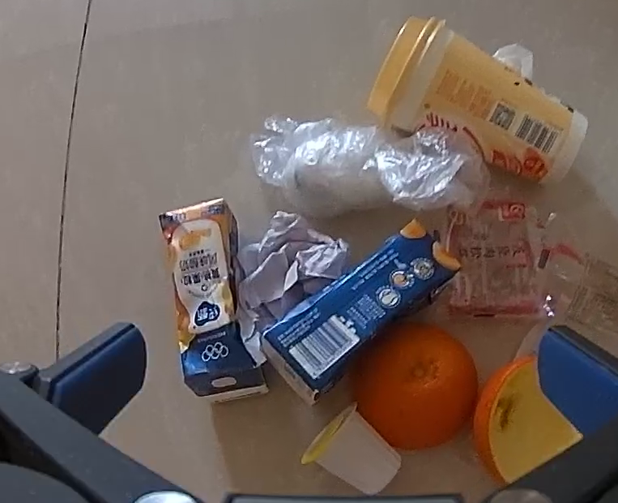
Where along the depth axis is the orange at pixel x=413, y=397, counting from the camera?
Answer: 33cm.
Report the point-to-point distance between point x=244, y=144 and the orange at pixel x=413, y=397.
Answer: 22cm.
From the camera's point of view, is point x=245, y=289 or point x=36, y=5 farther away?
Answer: Point x=36, y=5.
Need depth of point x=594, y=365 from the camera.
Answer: 11cm.
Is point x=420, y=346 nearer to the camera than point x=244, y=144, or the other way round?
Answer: Point x=420, y=346.
